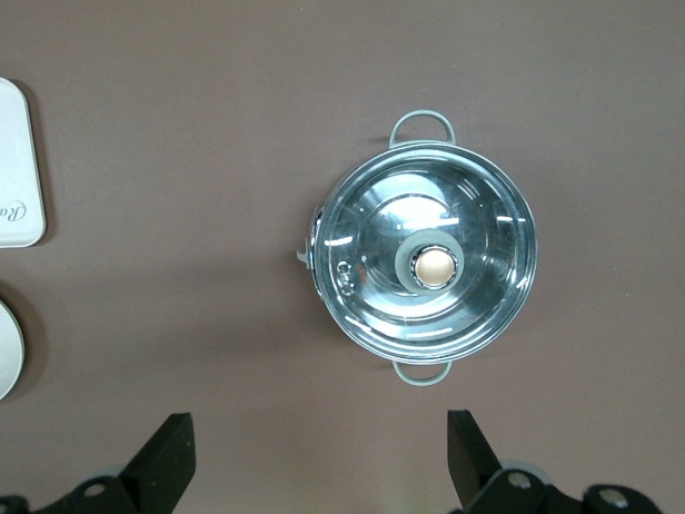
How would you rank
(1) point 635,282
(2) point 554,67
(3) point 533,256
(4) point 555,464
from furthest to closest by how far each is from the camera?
(4) point 555,464 > (1) point 635,282 > (2) point 554,67 > (3) point 533,256

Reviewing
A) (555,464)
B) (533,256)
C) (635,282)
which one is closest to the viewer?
(533,256)

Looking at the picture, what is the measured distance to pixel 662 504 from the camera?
627 millimetres

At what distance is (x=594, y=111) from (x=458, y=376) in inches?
15.73

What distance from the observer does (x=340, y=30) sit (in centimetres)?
54.6

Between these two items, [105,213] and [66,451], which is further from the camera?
[66,451]

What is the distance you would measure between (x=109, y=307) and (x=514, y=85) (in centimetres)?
63.0

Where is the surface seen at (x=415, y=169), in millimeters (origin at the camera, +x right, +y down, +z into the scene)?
(84, -101, 498)

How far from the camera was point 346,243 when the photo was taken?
1.681ft

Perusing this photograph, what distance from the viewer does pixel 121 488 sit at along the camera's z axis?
0.349 ft

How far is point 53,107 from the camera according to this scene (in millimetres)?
571

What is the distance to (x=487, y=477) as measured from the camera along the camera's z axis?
11.1 centimetres

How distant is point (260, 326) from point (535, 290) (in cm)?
38.8

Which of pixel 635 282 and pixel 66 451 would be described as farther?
pixel 66 451

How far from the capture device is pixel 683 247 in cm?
57.6

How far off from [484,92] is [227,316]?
45.9 cm

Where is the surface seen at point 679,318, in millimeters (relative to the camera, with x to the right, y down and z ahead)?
(474, 87, 590)

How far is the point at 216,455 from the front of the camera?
2.108 feet

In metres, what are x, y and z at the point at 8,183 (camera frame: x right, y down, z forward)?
(-0.453, -0.100, 0.586)

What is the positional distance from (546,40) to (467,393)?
48.4 cm

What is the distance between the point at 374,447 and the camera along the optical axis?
0.631 m

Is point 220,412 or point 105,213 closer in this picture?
point 105,213

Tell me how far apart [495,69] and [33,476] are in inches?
35.04
